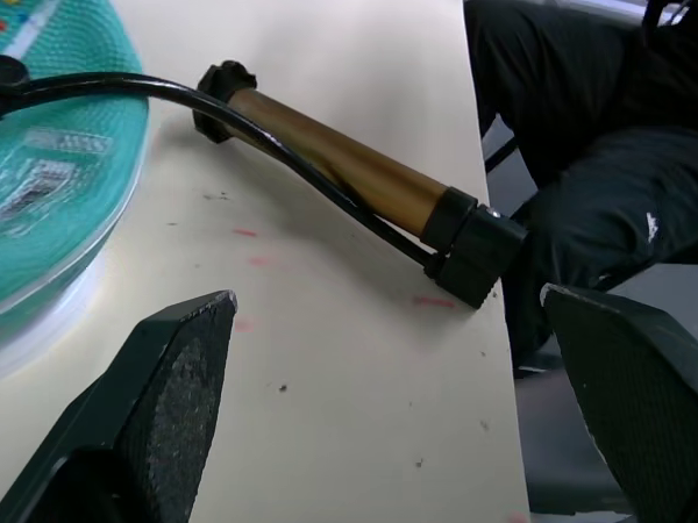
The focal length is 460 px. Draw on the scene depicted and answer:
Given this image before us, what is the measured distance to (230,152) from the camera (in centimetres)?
24.5

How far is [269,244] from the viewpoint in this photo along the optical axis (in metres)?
0.214

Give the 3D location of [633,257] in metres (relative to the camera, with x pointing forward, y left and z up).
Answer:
(0.614, -0.382, 0.005)

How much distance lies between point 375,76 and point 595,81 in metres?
0.628

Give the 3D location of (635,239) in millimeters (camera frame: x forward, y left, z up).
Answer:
(601, -378, 28)

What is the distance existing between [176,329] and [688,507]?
0.251ft

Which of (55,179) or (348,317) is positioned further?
(348,317)

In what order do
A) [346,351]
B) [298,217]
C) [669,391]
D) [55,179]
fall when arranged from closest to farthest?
[669,391] < [55,179] < [346,351] < [298,217]

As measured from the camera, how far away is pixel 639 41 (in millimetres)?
782

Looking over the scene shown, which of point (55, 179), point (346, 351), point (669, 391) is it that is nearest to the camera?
point (669, 391)

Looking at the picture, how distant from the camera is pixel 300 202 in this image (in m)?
0.232

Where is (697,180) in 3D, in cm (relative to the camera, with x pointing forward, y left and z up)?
(64.2, -49.1, 11.4)

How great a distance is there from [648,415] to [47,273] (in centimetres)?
13.6

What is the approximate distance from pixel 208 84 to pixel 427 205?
13.3 cm

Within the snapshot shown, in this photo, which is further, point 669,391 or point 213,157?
point 213,157

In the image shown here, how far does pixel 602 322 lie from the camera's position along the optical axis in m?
0.082

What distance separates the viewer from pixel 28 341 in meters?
0.165

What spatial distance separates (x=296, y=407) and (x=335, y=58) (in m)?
0.254

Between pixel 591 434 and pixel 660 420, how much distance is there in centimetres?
2.2

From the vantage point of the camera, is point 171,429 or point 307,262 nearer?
point 171,429

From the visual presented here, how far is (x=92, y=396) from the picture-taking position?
0.060m

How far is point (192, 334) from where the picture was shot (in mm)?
77

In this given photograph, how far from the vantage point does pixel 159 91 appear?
16.4cm
